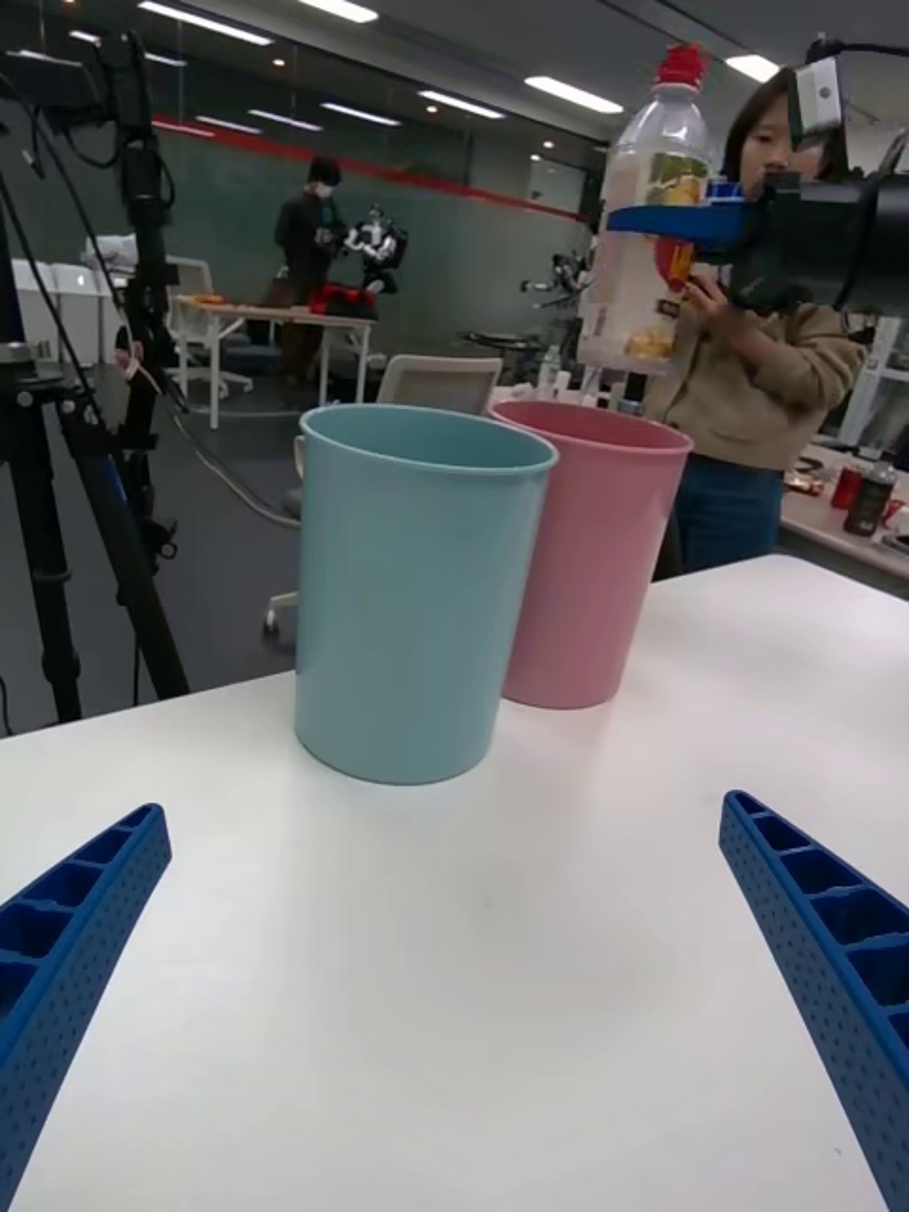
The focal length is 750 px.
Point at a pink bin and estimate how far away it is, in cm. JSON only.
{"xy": [606, 506], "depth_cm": 49.5}
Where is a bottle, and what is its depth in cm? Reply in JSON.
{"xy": [635, 296], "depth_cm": 50.0}
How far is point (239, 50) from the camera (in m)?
4.615
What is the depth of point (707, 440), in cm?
137.6
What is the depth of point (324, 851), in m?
0.403
